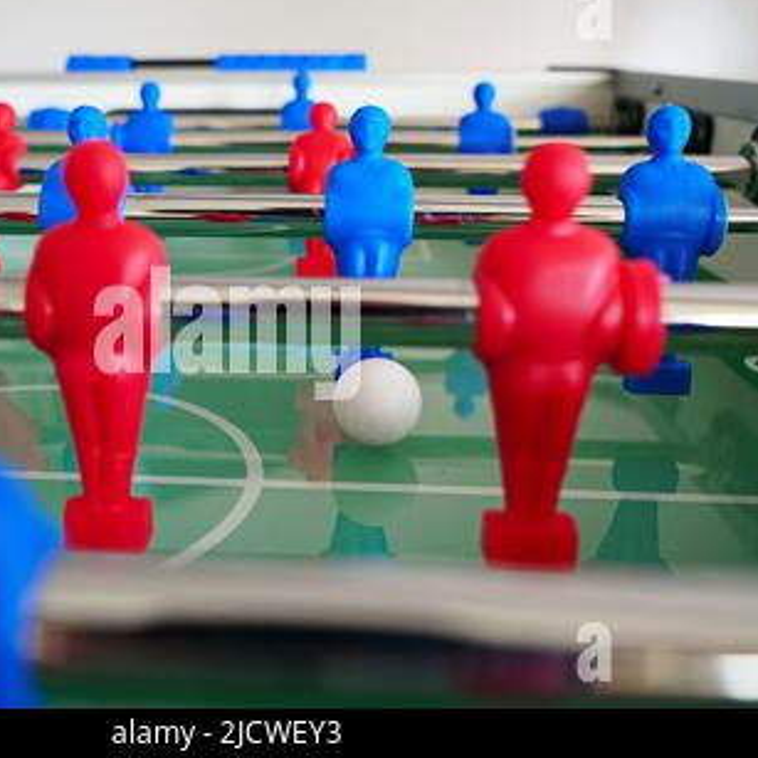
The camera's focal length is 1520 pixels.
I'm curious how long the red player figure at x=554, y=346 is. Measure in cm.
Around 11.8 cm
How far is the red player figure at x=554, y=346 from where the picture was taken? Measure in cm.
Around 42.6 cm
